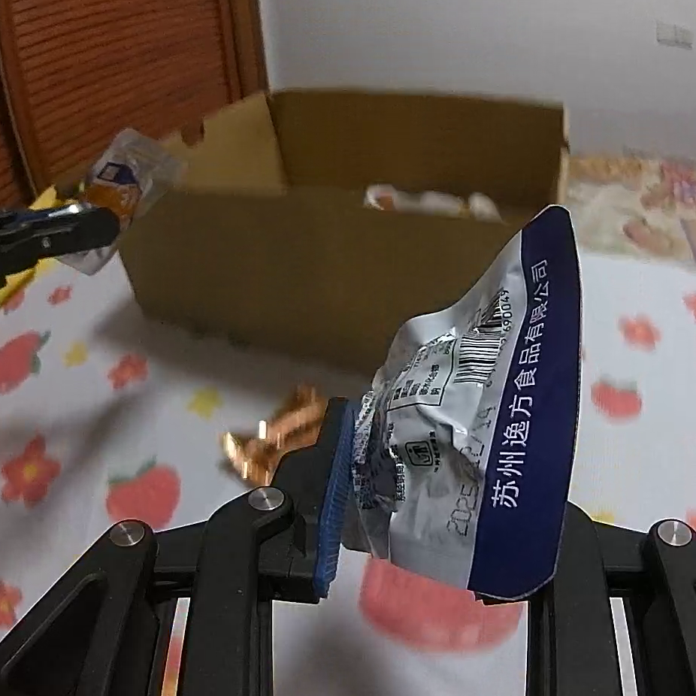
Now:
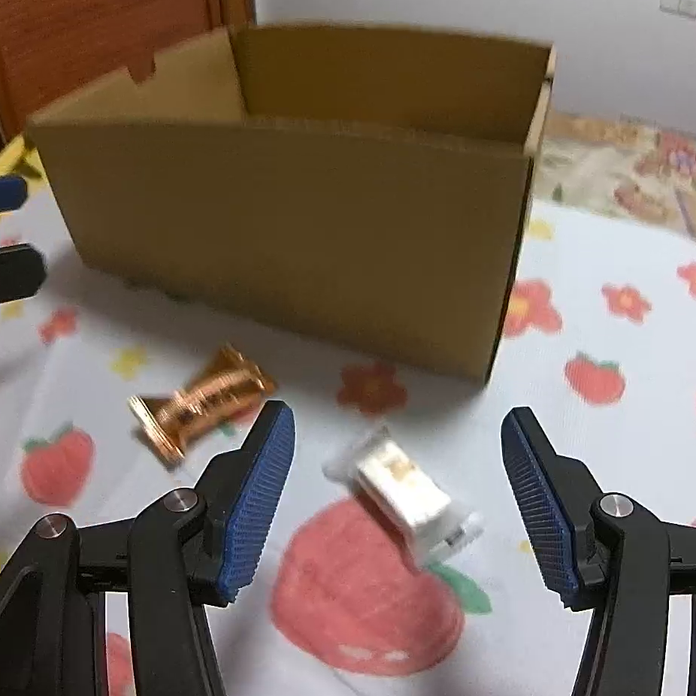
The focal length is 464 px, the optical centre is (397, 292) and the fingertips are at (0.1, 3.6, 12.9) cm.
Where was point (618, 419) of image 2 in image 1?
[638, 433]
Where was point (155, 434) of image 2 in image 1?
[244, 466]
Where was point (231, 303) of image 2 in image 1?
[292, 348]
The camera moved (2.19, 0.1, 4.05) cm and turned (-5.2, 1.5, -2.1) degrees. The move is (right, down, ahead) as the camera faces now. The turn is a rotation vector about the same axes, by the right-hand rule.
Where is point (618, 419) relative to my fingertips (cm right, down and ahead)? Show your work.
Match in image 1: (638, 433)
Lens distortion: too large to triangulate
Depth by eye ≈ 20.5 cm
Right of the camera ≈ 10.9 cm
Down from the camera ≈ 6.3 cm
From the fingertips = (right, down, depth) − fingertips = (10.9, 6.3, 20.5) − (0.1, 3.6, 12.9) = (10.8, 2.7, 7.6) cm
Would closing now pinch that exact spot? no
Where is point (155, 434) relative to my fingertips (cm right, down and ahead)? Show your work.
Match in image 1: (244, 466)
Lens distortion: too large to triangulate
Depth by eye ≈ 18.4 cm
Right of the camera ≈ -11.1 cm
Down from the camera ≈ 6.5 cm
From the fingertips = (right, down, depth) − fingertips = (-11.1, 6.5, 18.4) − (0.1, 3.6, 12.9) = (-11.2, 2.9, 5.5) cm
Would closing now pinch that exact spot? no
